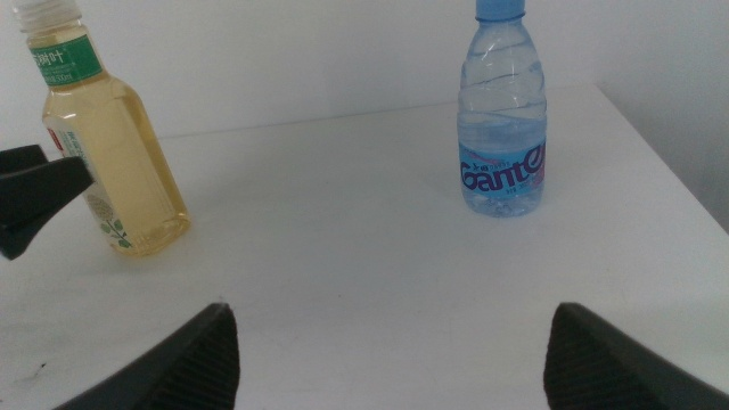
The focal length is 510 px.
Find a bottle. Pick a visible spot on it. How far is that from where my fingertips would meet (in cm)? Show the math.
Where the fingertips would meet: at (388, 346), depth ≈ 11.9 cm
Bottle: at (97, 124), depth ≈ 37.4 cm
Ahead = object depth - fingertip depth = 37.4 - 11.9 = 25.5 cm
Right of the fingertips ≈ -19.5 cm
Down from the fingertips ≈ -9.2 cm
Straight-line distance = √(ahead² + right² + down²) = √(25.5² + (-19.5)² + (-9.2)²) = 33.4 cm
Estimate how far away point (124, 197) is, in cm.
40.5
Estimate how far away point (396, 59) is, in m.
0.589
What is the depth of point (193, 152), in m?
0.610
